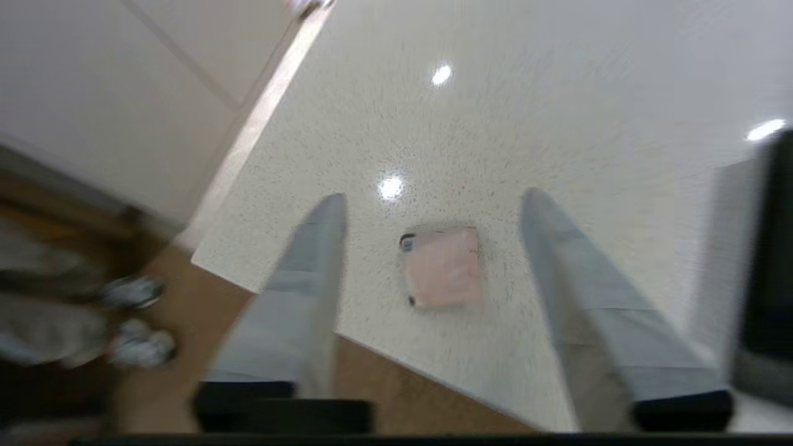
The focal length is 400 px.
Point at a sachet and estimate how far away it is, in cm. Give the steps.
Location: (441, 266)
Endpoints: (438, 230), (445, 305)
Span in the image = sqrt((445 - 438)^2 + (305 - 230)^2) = 75 px
True span ≈ 7.8 cm
Distance = focal length * true span / span in the image = 400 * 7.8 / 75 = 41.6 cm
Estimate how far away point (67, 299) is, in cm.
143.4
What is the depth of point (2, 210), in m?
1.33
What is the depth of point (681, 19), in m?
0.43
